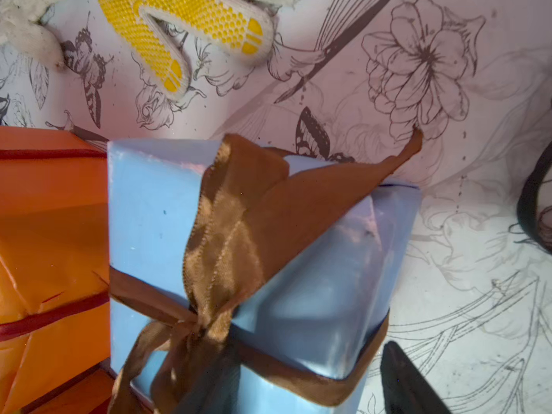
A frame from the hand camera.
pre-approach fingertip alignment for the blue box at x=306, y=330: Left: 1 millimeter; up: 17 millimeters
